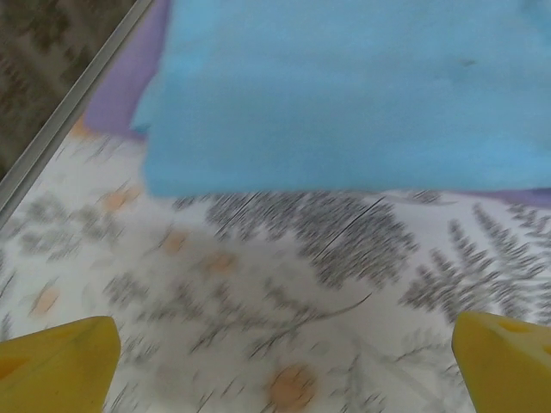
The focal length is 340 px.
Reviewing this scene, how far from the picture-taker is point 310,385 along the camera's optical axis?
143 millimetres

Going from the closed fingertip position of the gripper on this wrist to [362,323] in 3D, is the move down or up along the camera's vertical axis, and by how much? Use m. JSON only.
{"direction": "down", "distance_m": 0.020}

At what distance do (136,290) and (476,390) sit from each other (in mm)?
148

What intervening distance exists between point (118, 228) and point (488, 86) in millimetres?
208

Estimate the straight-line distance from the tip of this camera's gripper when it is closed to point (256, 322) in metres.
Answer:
0.068

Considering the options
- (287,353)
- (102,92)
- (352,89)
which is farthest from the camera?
(102,92)

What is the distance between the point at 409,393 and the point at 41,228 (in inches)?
8.16

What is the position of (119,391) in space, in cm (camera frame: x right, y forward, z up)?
(-7.0, 14.6, -8.1)

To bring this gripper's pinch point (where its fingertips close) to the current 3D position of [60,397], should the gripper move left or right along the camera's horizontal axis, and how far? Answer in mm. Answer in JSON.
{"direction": "left", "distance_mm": 49}

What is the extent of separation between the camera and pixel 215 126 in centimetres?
17.2

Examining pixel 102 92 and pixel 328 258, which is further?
pixel 102 92

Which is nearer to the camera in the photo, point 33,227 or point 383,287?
point 383,287

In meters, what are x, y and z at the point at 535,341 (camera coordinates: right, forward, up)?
(0.055, 0.071, -0.029)

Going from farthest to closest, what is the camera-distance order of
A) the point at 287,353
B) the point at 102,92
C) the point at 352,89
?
the point at 102,92 > the point at 352,89 > the point at 287,353

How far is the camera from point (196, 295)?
16.5 centimetres

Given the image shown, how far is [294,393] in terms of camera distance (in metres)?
0.142

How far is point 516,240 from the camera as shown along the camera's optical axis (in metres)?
0.169

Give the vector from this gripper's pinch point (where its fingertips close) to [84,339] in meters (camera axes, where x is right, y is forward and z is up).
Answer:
(-0.048, -0.014, 0.002)

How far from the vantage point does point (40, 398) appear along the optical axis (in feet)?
0.216

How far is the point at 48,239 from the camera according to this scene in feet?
0.609

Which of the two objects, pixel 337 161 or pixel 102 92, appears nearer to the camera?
pixel 337 161

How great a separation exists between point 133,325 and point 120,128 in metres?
0.118

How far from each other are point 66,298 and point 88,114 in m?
0.110

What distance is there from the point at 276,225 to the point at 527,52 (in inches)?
6.41

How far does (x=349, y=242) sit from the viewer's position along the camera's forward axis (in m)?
0.174

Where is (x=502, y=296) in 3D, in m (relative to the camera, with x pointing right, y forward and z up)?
(0.105, 0.156, -0.042)

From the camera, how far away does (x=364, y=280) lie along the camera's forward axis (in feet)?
0.537
